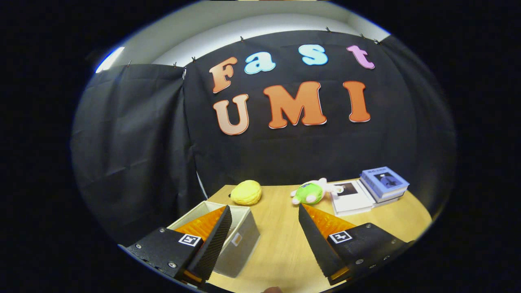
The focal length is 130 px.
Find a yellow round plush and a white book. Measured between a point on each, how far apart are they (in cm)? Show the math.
Yellow round plush: pixel (246, 192), depth ≈ 60.3 cm
White book: pixel (353, 202), depth ≈ 40.5 cm
Gap in the image plane ≈ 43.5 cm
Depth gap = 60.3 - 40.5 = 19.8 cm
Straight-line distance = √(gap in the image plane² + depth gap²) = √(43.5² + 19.8²) = 47.8 cm
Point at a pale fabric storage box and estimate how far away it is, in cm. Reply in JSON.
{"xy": [243, 236], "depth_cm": 26.7}
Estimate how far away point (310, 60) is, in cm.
66.9
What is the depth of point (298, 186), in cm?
73.5
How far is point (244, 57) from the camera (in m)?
0.818
